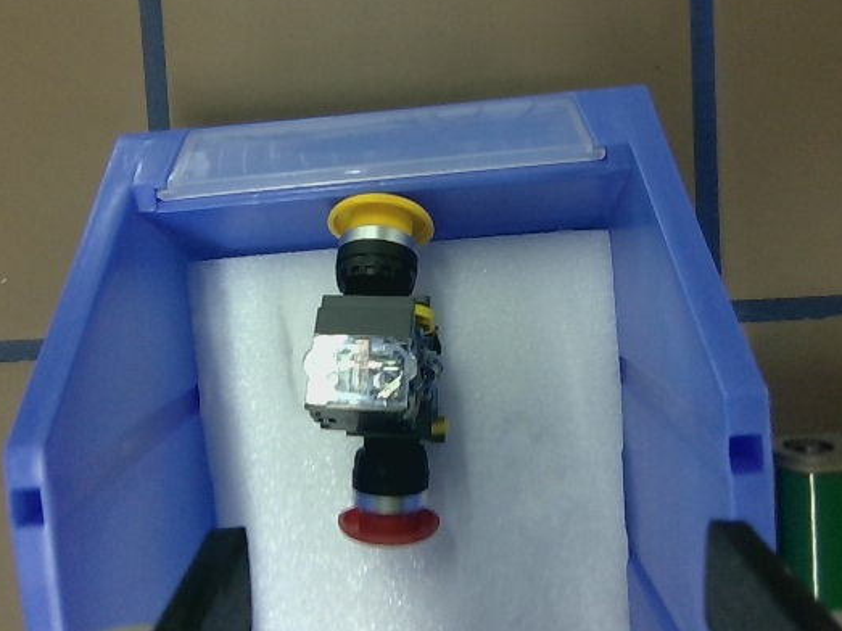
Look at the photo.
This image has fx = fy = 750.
Prompt: Distance, please: fingertips to the blue bin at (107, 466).
Response: 13.7 centimeters

